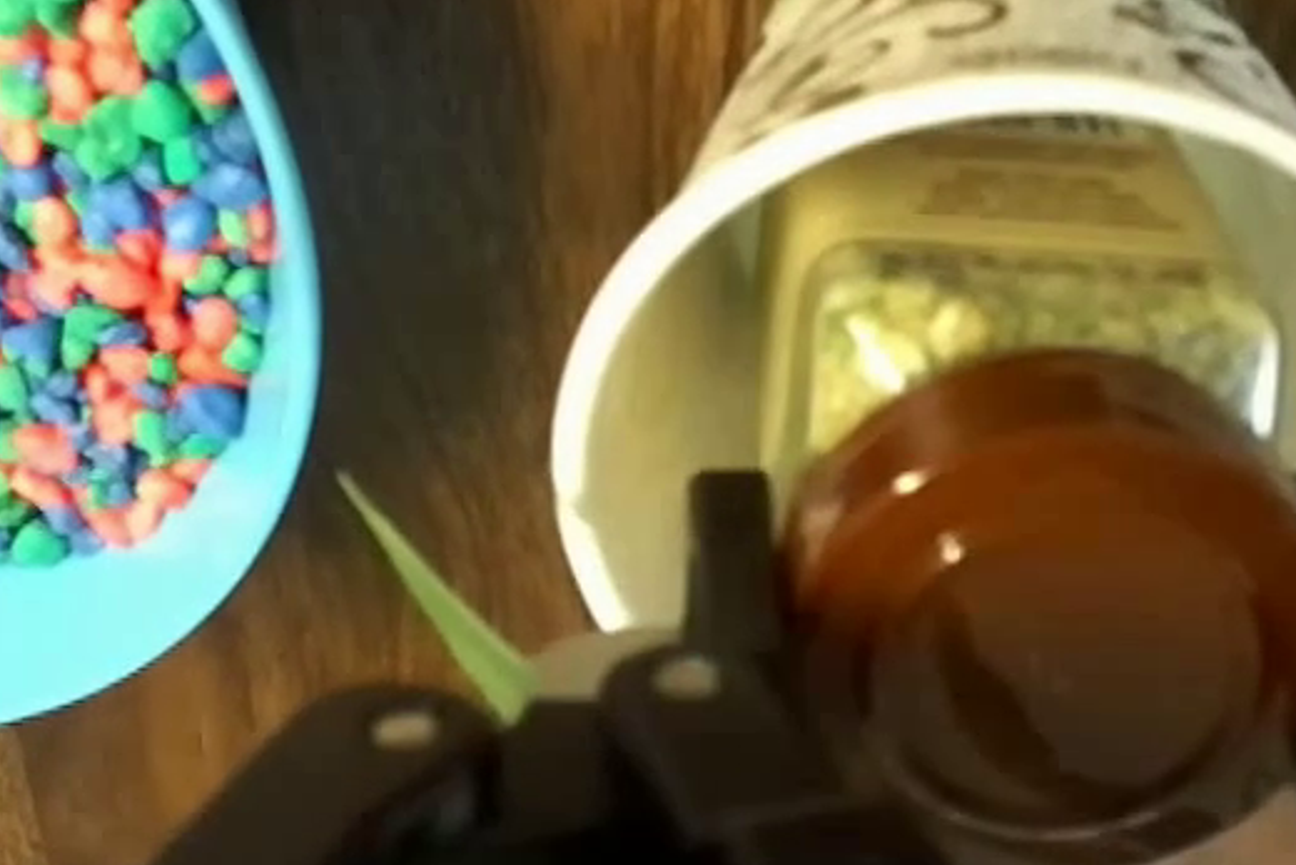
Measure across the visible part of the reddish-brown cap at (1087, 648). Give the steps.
True size ≈ 4.3 cm
Opposite edges: (891, 400), (1228, 826)
Apparent size = √((1228 − 891)² + (826 − 400)²) = 543 px
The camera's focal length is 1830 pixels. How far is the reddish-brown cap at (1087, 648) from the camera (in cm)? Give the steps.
Depth = focal length × true size / apparent size = 1830 × 4.3 / 543 = 14.5 cm
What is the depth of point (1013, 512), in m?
0.135
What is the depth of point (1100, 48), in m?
0.159
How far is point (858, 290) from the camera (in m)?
0.156
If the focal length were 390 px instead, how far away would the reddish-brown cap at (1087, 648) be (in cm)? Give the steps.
Depth = focal length × true size / apparent size = 390 × 4.3 / 543 = 3.1 cm
